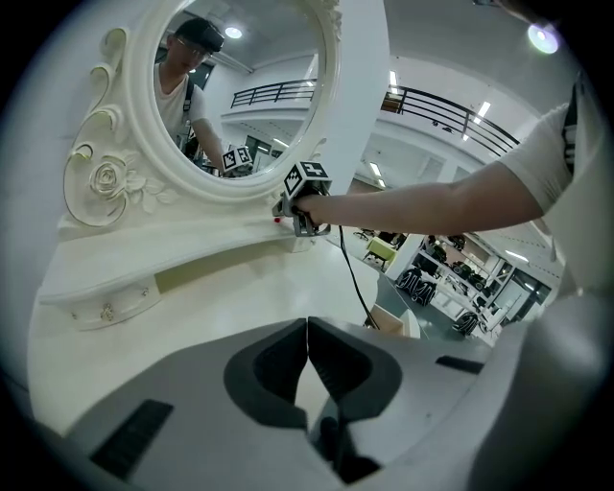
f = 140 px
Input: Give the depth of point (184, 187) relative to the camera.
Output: approximately 21.9 cm
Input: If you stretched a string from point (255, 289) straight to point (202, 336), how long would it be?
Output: approximately 14.6 cm
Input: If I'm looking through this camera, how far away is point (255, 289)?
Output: approximately 30.7 cm
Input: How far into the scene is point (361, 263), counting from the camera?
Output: approximately 63.6 cm
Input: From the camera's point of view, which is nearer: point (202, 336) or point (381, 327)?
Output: point (202, 336)
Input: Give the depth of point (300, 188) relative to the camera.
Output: approximately 27.9 cm
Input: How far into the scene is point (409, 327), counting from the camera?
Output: approximately 40.3 cm
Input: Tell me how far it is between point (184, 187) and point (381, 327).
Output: approximately 74.4 cm
